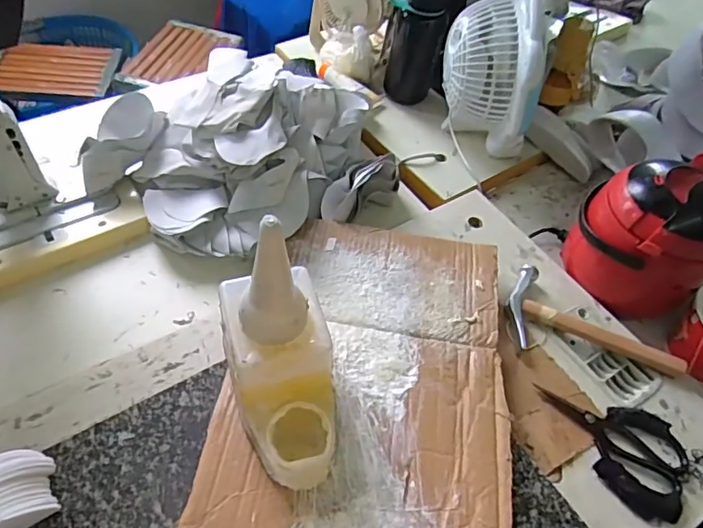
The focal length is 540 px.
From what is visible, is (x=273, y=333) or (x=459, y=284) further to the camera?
(x=459, y=284)

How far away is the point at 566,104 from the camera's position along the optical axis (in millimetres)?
1136

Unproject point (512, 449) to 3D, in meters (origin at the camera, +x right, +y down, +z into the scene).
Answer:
(0.190, 0.219, 0.644)

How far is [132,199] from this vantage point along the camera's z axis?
84.0cm

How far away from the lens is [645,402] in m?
0.734

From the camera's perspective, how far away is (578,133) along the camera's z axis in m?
1.028

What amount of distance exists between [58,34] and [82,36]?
79mm

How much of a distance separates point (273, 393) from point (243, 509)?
0.122m

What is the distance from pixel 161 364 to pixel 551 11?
1291 mm

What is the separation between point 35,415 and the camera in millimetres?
613

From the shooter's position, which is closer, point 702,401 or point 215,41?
point 702,401

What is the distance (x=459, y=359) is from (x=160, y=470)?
1.243 feet

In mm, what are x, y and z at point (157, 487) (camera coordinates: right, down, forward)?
(-208, 239, 566)

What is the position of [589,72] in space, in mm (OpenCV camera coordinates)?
(497, -401, 1149)

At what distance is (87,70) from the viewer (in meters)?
1.523

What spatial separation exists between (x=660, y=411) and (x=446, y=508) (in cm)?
34.4

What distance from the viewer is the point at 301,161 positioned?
0.816 m

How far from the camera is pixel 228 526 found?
544 millimetres

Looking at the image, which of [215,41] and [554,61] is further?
[215,41]

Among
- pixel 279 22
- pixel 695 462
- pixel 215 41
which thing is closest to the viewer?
pixel 695 462

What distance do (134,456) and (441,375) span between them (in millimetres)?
370

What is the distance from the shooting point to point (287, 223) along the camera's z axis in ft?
2.624

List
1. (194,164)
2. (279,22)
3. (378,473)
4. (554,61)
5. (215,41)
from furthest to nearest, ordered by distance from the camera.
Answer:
(279,22) > (215,41) > (554,61) > (194,164) > (378,473)
